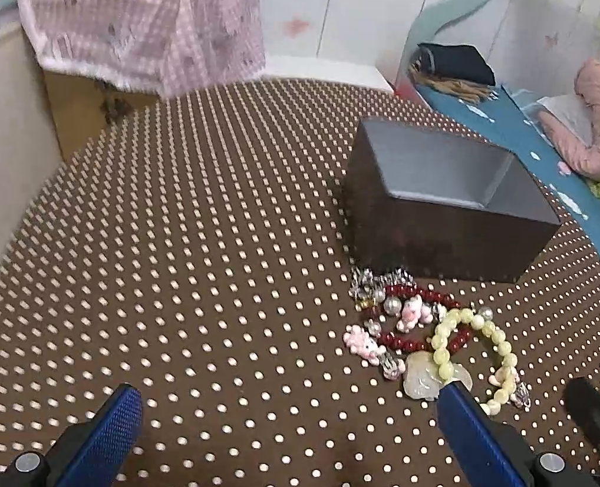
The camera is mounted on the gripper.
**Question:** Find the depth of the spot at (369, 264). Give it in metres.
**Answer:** 0.238 metres

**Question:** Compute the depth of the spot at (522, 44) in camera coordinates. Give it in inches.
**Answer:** 53.6 inches

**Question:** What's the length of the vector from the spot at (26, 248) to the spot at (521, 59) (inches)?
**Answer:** 79.5 inches

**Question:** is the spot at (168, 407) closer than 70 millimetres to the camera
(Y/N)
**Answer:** N

